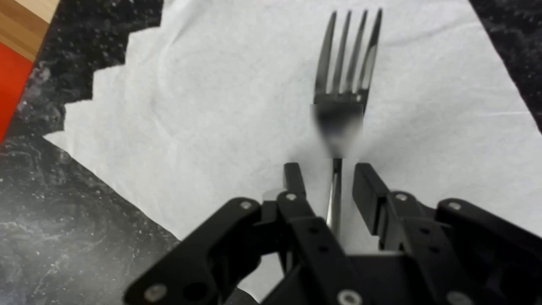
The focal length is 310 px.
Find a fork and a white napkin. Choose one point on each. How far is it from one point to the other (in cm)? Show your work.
Fork: pixel (339, 108), depth ≈ 15.4 cm
White napkin: pixel (191, 127), depth ≈ 16.2 cm
Offset in the image plane ≈ 7.6 cm
Depth offset = 16.2 - 15.4 = 0.8 cm
Straight-line distance = √(offset in the image plane² + depth offset²) = √(7.6² + 0.8²) = 7.6 cm
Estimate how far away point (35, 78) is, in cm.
15.5
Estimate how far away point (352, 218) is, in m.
0.182
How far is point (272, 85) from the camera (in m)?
0.151
